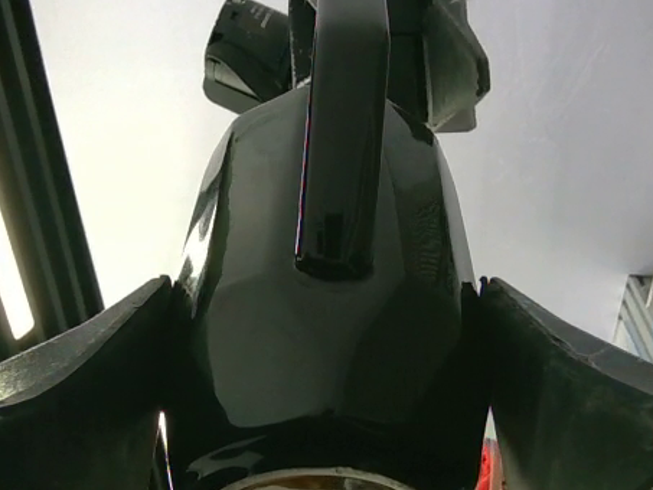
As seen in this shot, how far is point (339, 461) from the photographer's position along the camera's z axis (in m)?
0.09

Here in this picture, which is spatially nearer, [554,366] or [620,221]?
[554,366]

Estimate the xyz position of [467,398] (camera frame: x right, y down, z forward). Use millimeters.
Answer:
(27, 29, 108)

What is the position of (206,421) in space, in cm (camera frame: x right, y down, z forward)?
(-2.1, 3.1, 9.9)

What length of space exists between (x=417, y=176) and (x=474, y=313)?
0.110 feet

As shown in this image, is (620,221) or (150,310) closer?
(150,310)

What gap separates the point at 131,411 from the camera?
10.4 centimetres

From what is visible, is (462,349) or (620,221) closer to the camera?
(462,349)

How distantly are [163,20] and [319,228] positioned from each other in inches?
31.95

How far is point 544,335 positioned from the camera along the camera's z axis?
0.330 ft

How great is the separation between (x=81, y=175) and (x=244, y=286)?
3.160ft

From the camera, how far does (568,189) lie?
80.8 cm

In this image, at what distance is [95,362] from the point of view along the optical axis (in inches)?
3.54

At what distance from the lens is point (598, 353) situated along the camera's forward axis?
9.2 cm

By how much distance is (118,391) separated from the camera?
0.10m

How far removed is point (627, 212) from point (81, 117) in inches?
33.92

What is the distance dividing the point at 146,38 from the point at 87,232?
388mm

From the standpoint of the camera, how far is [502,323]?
0.388ft

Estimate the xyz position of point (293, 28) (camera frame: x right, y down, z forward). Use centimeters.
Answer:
(-1.6, -10.5, 27.0)

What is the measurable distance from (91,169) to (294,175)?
0.93m

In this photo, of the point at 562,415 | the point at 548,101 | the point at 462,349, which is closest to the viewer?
the point at 562,415

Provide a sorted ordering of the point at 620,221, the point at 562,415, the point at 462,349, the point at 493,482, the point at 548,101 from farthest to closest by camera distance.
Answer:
the point at 493,482
the point at 620,221
the point at 548,101
the point at 462,349
the point at 562,415

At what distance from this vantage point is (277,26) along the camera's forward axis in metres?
0.34
